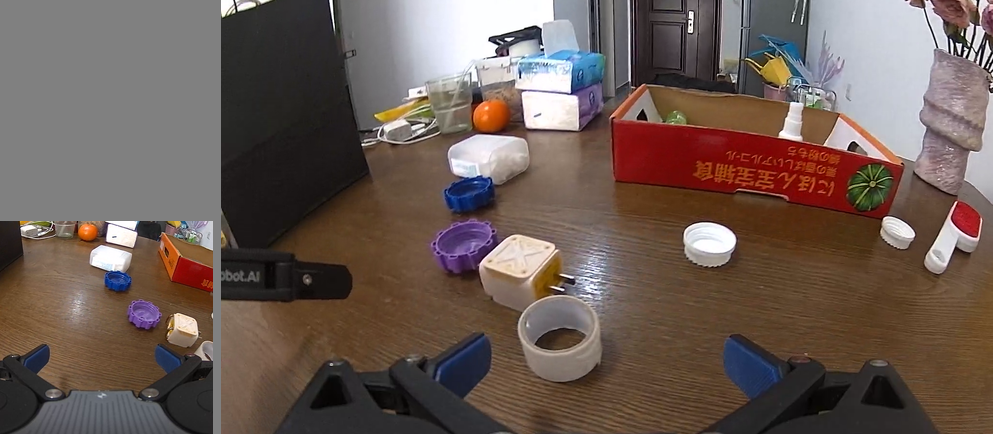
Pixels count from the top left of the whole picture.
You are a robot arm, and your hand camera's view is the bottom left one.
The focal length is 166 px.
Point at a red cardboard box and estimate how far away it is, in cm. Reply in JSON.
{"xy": [211, 280], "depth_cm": 36.6}
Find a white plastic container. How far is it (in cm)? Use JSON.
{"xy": [110, 260], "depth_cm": 35.7}
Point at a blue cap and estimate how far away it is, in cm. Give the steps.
Location: (117, 280)
Edge pixels: (104, 281), (131, 281)
Apparent size = 131 - 104 = 27 px
Actual size ≈ 5.4 cm
Distance from the camera = focal length × actual size / apparent size = 166 × 5.4 / 27 = 33.2 cm
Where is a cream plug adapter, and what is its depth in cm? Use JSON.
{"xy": [182, 326], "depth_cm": 22.6}
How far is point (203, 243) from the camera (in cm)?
170.9
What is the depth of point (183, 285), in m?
0.393
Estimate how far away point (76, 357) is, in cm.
20.4
